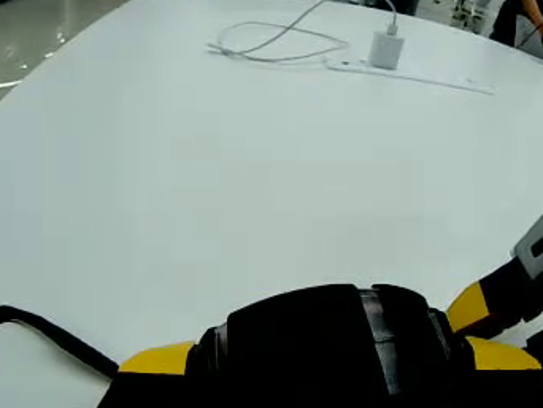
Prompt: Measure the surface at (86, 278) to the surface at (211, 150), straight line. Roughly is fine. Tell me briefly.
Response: ~143 mm

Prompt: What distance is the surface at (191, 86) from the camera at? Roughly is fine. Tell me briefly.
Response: 354 mm or so.

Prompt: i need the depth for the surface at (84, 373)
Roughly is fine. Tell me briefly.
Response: That's 134 mm.

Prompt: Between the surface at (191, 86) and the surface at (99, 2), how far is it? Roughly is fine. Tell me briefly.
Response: roughly 4802 mm

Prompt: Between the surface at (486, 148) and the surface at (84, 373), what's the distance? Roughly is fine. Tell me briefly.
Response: About 411 mm apart.

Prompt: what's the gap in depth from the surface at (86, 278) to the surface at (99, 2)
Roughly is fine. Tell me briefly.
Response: Something like 3425 mm.

